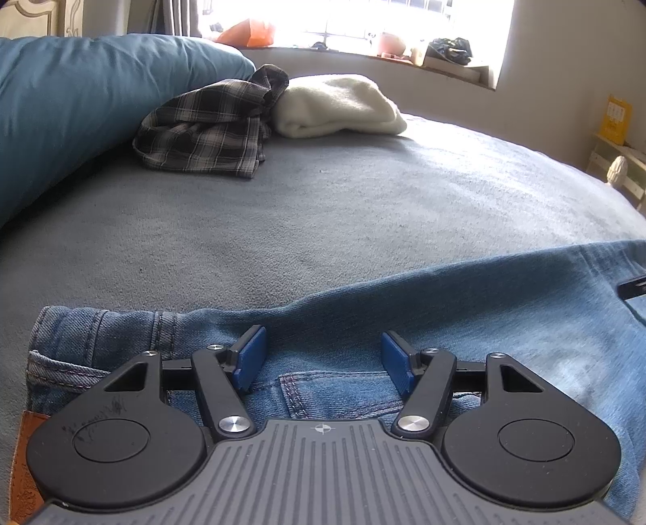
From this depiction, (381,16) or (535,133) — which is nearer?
(535,133)

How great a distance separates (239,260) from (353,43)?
6.375 feet

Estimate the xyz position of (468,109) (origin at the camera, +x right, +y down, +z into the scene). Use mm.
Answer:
(687, -746, 1189)

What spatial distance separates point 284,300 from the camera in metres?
0.186

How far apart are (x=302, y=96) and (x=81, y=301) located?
0.413 metres

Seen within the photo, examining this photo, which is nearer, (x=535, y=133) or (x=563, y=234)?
(x=563, y=234)

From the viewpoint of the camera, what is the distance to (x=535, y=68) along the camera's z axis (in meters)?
0.963

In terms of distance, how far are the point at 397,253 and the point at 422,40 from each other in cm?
164.1

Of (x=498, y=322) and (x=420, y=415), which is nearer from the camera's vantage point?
(x=420, y=415)

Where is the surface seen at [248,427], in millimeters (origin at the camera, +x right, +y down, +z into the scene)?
(-17, 37, 60)

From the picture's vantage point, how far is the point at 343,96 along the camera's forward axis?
44.1 cm

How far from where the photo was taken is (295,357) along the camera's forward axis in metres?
0.143

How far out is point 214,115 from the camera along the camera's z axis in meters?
0.344

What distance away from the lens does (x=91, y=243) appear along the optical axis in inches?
7.73

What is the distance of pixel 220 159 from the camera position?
32.3cm

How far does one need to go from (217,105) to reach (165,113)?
70mm

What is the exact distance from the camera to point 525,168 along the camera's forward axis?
50.4cm
